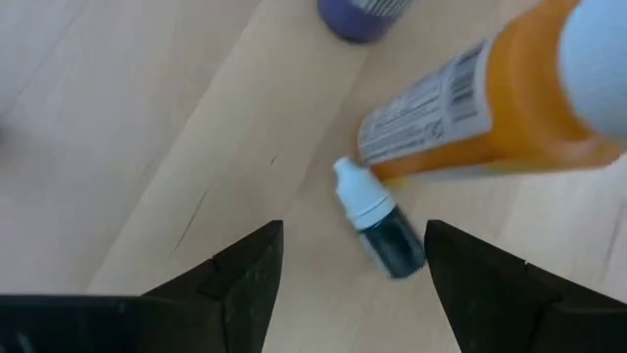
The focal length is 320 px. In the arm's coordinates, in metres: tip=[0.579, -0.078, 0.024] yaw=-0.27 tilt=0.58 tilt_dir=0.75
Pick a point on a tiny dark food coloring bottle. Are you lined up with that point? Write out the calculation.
Tiny dark food coloring bottle: pixel (375, 215)
Going straight down, the gripper lands at: (325, 233)
Error right in the picture ≈ 0.012 m
Error up in the picture ≈ 0.006 m
Picture right, in the arm's axes = (cos(yaw), sin(yaw)) = (cos(-0.27), sin(-0.27)) = (0.964, -0.267)
Picture up, in the arm's axes = (-sin(yaw), cos(yaw)) = (0.267, 0.964)
Move = error right · picture right + error up · picture up = 0.012 · (0.964, -0.267) + 0.006 · (0.267, 0.964) = (0.013, 0.003) m
New position = tip + move = (0.579, -0.078) + (0.013, 0.003) = (0.592, -0.075) m
Length of the move = √(0.013² + 0.003²) = 0.013 m
Lined up (within 0.02 m)? 0.013 < 0.02, so yes
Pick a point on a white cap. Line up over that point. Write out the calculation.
White cap: pixel (364, 196)
Going straight down, the gripper lands at: (325, 233)
Error right in the picture ≈ 0.009 m
Error up in the picture ≈ 0.014 m
Picture right, in the arm's axes = (cos(yaw), sin(yaw)) = (cos(-0.27), sin(-0.27)) = (0.964, -0.267)
Picture up, in the arm's axes = (-sin(yaw), cos(yaw)) = (0.267, 0.964)
Move = error right · picture right + error up · picture up = 0.009 · (0.964, -0.267) + 0.014 · (0.267, 0.964) = (0.012, 0.011) m
New position = tip + move = (0.579, -0.078) + (0.012, 0.011) = (0.591, -0.067) m
Length of the move = √(0.012² + 0.011²) = 0.016 m
Already lined up (within 0.02 m)? 0.016 < 0.02, so yes
